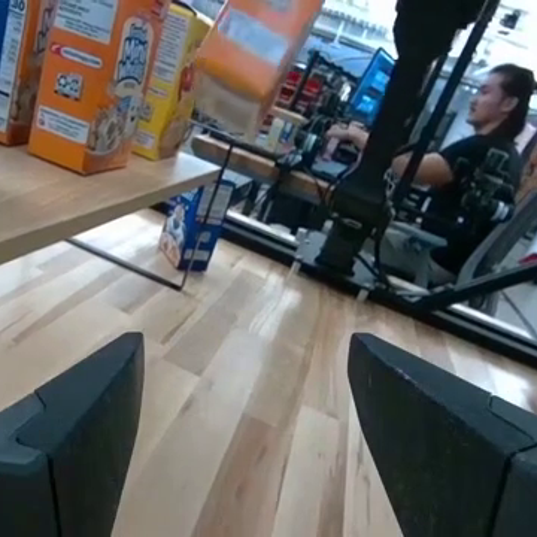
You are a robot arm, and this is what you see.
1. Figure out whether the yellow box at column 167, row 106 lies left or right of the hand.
left
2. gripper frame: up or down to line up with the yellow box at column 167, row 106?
up
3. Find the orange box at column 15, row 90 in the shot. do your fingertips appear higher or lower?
lower
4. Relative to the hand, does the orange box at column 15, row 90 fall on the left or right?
left
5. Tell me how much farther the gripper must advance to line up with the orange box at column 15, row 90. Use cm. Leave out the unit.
22.5
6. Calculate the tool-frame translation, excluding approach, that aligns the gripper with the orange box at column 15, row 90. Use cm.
left: 13.2, then up: 6.0
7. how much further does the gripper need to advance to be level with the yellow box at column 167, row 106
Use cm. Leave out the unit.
32.7
